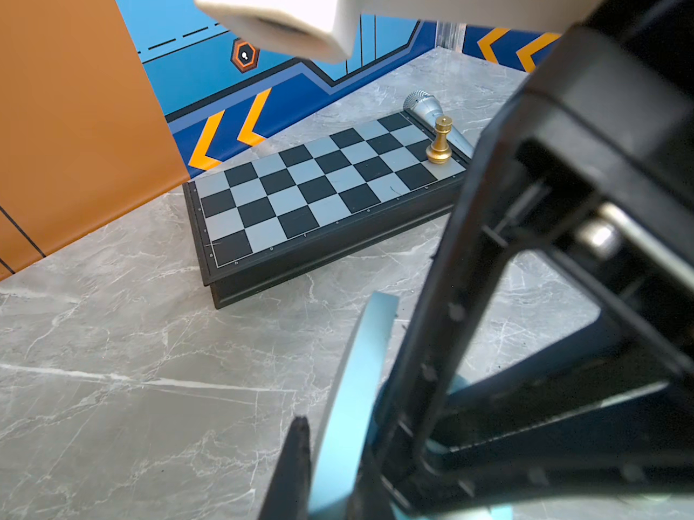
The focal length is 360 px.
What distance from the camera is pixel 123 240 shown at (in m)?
0.422

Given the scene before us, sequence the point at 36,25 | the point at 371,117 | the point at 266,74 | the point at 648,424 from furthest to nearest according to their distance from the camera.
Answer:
1. the point at 371,117
2. the point at 266,74
3. the point at 36,25
4. the point at 648,424

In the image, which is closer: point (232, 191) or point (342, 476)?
point (342, 476)

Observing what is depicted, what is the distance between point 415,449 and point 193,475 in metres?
0.255

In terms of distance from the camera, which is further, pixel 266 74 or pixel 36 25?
pixel 266 74

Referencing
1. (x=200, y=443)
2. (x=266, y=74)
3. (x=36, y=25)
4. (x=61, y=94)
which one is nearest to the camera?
(x=200, y=443)

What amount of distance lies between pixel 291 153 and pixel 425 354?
1.352 ft

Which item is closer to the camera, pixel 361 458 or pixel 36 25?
pixel 361 458

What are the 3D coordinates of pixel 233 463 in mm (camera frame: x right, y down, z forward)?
(-85, 140, 276)

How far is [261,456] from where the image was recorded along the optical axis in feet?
0.912

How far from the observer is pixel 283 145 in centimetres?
53.2

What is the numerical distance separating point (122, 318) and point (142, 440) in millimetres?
122

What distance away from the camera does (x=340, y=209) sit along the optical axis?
0.382m

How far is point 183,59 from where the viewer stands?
1.404 ft

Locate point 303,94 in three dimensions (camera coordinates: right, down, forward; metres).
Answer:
(-0.075, -0.260, 0.584)

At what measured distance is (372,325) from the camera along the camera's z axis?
9.1 centimetres

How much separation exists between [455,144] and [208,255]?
12.14 inches

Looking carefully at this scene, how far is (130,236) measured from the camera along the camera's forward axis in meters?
0.426

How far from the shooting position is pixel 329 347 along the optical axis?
1.080ft

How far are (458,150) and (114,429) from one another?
0.430 m

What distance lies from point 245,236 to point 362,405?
1.017ft

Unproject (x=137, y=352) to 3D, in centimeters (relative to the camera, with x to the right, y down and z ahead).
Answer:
(-19.6, 7.9, 33.4)

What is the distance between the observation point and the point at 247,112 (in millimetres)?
530
